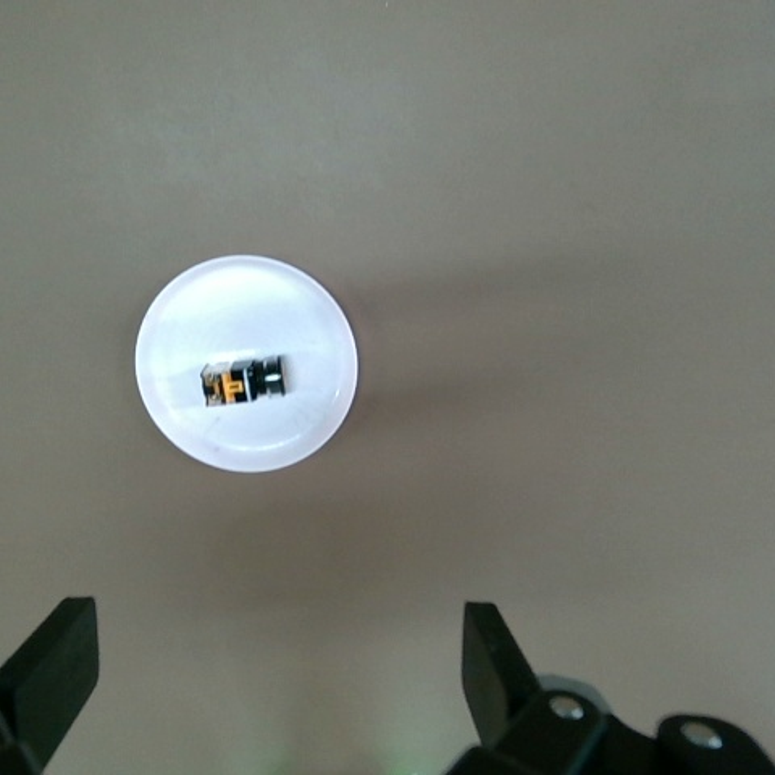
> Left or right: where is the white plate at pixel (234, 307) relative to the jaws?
I'd say left.
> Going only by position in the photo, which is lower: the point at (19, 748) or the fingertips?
In the photo, the point at (19, 748) appears lower than the fingertips.
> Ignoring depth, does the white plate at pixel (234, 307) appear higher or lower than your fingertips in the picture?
In the picture, the white plate at pixel (234, 307) appears higher than the fingertips.
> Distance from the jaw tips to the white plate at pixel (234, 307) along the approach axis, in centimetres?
Approximately 36.7 cm.
